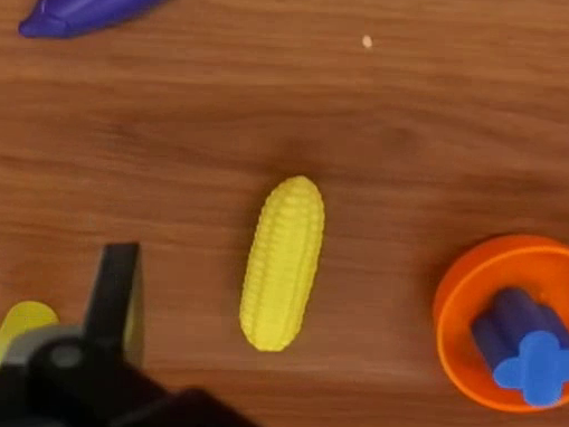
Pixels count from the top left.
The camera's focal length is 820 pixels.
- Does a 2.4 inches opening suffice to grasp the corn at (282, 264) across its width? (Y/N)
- Y
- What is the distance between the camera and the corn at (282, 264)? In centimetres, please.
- 39.0 centimetres
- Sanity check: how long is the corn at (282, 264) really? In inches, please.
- 3.5 inches
